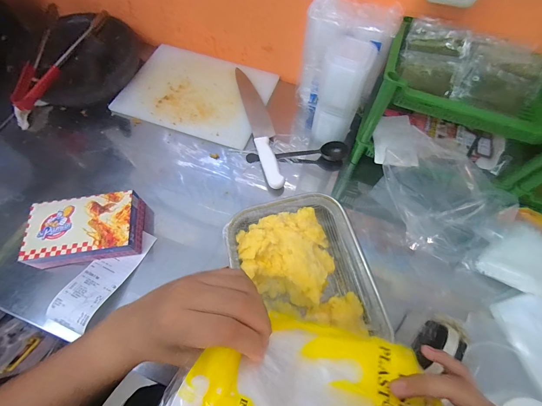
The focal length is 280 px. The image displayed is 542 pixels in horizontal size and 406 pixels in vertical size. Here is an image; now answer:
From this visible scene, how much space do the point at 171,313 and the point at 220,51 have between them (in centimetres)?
72.2

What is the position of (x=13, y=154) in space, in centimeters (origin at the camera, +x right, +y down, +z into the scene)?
(-55.3, -10.4, 59.4)

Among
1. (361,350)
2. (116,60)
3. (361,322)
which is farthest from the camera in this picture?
(116,60)

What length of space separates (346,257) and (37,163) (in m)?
0.73

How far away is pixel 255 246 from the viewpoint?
1.519ft

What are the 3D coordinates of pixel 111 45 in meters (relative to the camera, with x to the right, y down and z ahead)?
(-0.379, -0.374, 0.658)

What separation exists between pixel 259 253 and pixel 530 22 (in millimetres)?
722

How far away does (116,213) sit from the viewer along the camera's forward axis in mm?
486

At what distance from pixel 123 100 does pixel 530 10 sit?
89.0 cm

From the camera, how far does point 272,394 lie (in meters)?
0.18

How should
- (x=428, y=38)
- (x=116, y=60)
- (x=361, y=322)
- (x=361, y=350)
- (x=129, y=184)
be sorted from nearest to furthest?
(x=361, y=350) < (x=361, y=322) < (x=428, y=38) < (x=129, y=184) < (x=116, y=60)

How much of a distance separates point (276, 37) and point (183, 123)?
29.6cm

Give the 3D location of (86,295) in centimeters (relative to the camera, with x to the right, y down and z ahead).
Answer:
(-30.4, 15.2, 45.6)

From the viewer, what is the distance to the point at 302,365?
0.695ft

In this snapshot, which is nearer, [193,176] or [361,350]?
[361,350]

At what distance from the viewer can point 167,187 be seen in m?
0.58

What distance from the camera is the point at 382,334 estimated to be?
399mm

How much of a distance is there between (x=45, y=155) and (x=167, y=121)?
30.6 cm

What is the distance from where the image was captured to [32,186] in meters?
0.70

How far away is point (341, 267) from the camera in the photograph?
49.2 cm

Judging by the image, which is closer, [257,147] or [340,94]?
[340,94]

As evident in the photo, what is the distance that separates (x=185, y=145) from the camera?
612 millimetres
